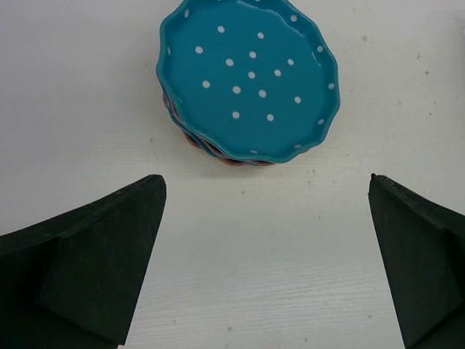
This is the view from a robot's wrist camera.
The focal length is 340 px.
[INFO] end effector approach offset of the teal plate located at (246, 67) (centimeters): 20.1
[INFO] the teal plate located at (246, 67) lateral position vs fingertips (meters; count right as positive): -0.027
